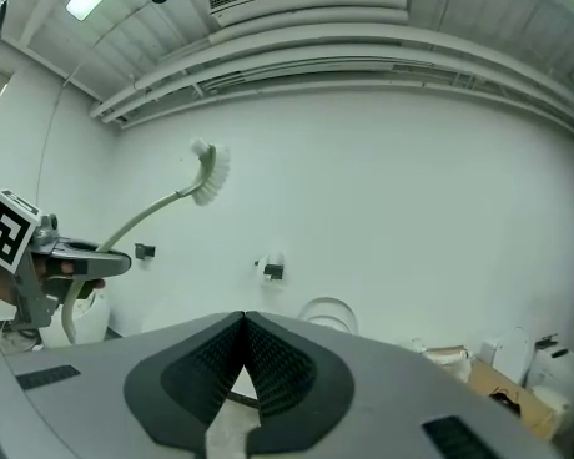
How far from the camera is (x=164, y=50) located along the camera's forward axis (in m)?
1.045

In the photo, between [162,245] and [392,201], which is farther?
[162,245]

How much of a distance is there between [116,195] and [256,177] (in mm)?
1636

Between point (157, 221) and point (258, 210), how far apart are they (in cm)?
93.2

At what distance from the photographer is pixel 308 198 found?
1.247m

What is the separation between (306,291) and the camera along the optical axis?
3.880 feet

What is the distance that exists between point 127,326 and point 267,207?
1.762m

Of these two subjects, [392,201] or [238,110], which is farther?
[238,110]

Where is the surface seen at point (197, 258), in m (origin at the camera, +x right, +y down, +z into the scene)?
(-0.660, 0.229, 1.305)

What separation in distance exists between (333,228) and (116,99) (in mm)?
2293

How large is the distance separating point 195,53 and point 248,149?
2.876 ft

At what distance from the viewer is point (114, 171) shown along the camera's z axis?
1583mm

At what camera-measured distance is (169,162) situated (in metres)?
1.458

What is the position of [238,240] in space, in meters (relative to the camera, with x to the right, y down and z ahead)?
(-0.331, 0.076, 1.279)

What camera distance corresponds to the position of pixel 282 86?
1.272 meters

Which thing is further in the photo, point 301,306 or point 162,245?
point 162,245

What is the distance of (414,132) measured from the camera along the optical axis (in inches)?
47.12

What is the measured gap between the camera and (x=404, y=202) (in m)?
1.160

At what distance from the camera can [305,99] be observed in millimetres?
1340

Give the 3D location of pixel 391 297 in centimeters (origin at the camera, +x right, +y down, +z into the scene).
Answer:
(65.0, 41.7, 110.9)

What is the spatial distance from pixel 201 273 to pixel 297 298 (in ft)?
2.331
